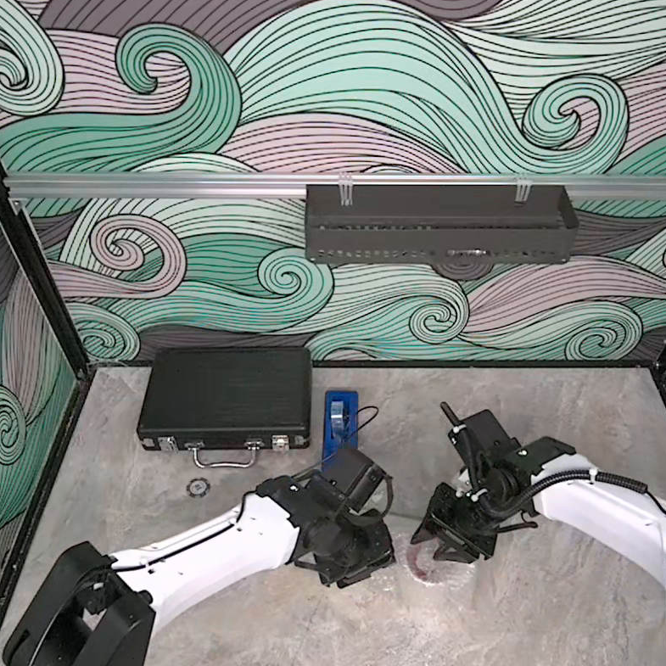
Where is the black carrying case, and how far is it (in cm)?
(186, 403), 110.1 cm
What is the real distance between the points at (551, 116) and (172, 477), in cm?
82.8
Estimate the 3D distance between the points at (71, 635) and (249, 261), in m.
0.773
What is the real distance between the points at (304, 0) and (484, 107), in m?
0.289
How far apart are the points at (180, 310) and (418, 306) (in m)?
0.455
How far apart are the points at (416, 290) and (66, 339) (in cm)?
68.8
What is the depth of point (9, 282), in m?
1.036
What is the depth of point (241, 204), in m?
1.023
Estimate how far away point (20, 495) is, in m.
1.063
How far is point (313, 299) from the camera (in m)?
1.174
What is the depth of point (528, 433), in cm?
113.2
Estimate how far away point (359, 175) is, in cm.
97.2
